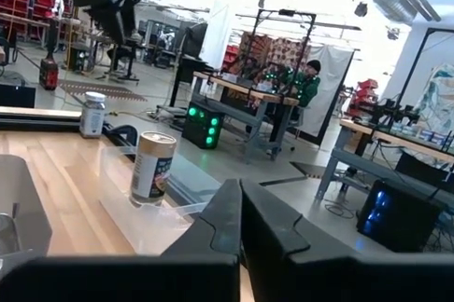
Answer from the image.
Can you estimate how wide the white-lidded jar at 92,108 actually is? About 54 mm.
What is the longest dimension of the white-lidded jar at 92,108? About 109 mm.
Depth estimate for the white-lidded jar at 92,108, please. About 716 mm.
